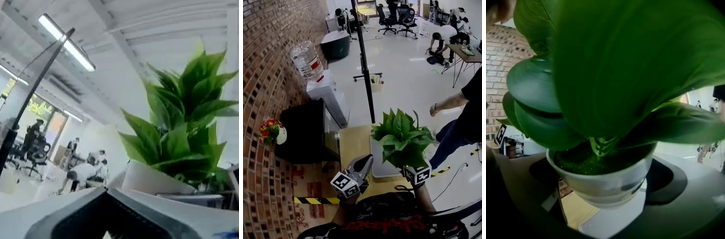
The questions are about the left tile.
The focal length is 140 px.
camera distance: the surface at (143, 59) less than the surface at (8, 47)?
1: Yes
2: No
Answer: 1
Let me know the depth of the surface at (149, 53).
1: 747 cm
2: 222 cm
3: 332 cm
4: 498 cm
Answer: 2
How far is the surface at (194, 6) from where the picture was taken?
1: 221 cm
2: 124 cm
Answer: 2
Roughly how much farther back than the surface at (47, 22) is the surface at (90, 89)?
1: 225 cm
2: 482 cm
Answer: 1
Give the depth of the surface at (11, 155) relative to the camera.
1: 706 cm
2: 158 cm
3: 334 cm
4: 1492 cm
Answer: 3
